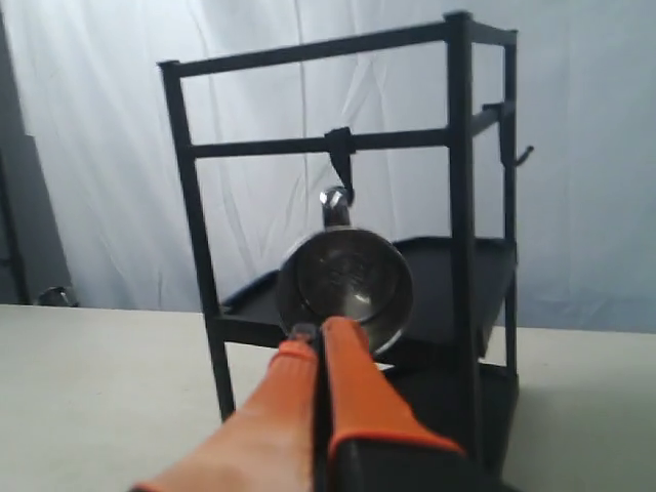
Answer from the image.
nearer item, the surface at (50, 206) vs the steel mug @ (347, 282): the steel mug @ (347, 282)
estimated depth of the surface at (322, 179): 82.7cm
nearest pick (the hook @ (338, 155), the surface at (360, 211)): the hook @ (338, 155)
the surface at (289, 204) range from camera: 86.5cm
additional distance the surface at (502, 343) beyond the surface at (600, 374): 8.9cm
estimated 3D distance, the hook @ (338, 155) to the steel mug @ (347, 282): 8.3cm
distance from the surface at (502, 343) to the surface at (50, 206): 93.0cm
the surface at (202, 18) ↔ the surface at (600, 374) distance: 75.4cm
